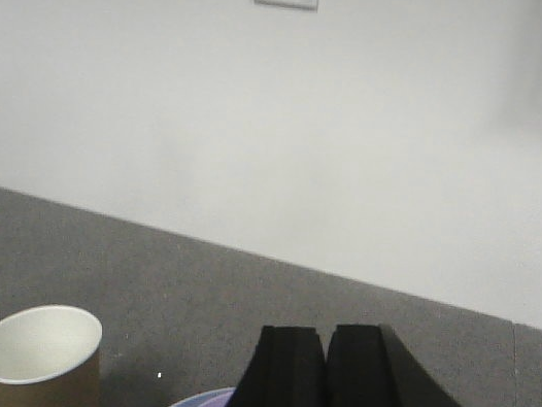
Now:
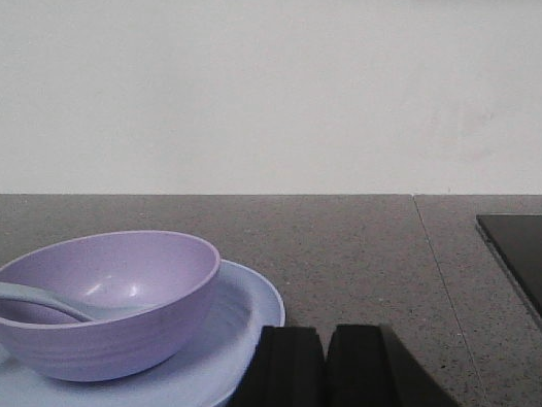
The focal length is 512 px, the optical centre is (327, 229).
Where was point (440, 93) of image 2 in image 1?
out of view
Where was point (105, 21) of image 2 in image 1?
[267, 118]
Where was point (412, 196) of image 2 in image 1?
[513, 325]
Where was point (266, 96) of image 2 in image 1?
[394, 208]
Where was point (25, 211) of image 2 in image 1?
[175, 267]
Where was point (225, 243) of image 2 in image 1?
hidden
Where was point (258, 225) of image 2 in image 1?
hidden
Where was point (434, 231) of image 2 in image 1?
[524, 393]
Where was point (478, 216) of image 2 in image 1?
out of view
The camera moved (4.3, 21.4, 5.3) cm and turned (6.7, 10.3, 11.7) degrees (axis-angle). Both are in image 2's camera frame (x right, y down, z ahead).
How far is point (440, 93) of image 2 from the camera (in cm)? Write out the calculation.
Same point in image 1: out of view, so can't triangulate
Depth ≈ 62.8 cm
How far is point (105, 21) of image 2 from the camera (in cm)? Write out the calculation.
Same point in image 1: (267, 118)
Lens distortion: small
With the camera's turn undone = (267, 118) rotated by (-6.7, -10.3, -11.7) degrees = (157, 200)
Parallax in y = 200 - 21 = 179 px
Pixels from centre = 200 - 229 = -29 px
Depth = (focal length · move down - pixels from centre · move ahead) / parallax = (512 · 21.4 - (-29) · 5.3) / 179 = (10956.8 - (-153.7)) / 179 = 11110.5 / 179 = 62.1 cm
